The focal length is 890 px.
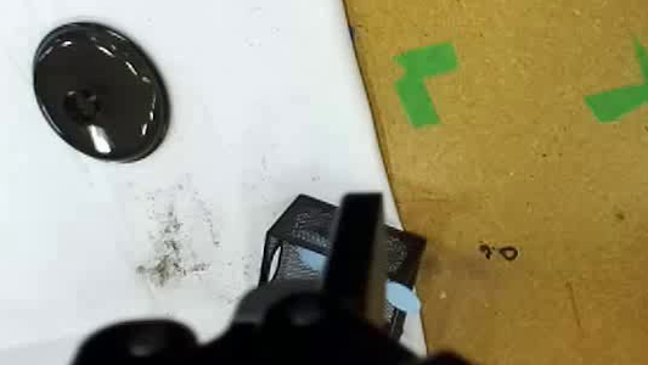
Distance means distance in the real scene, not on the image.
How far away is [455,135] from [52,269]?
0.429 meters

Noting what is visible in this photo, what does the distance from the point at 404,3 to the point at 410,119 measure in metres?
0.092

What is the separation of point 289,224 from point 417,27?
184 millimetres

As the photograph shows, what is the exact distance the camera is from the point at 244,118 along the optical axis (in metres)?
0.722

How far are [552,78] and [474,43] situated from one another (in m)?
0.060

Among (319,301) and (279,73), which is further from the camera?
(279,73)

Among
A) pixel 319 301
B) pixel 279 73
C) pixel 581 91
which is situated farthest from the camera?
pixel 279 73

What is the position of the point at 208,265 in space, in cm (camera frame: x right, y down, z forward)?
(-9.8, 7.2, 81.7)

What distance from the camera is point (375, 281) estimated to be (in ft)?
0.441

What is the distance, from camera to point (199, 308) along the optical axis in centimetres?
84.7

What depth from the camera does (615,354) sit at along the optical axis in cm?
70.1

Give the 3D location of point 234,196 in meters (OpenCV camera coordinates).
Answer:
(-0.072, 0.011, 0.767)

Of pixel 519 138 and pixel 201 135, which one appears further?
pixel 201 135

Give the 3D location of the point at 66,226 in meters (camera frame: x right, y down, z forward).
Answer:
(-0.227, 0.038, 0.855)

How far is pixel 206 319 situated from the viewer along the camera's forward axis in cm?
85.1

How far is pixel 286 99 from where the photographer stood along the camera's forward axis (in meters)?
0.698

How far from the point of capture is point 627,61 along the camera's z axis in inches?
22.76

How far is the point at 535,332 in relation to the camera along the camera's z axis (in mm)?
721

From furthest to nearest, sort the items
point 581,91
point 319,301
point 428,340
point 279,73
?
point 428,340 → point 279,73 → point 581,91 → point 319,301

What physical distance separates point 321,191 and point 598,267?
0.746 feet

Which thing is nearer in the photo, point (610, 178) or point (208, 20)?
point (610, 178)

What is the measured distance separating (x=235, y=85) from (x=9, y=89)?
21.1 centimetres

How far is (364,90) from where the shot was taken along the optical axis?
66.9 centimetres
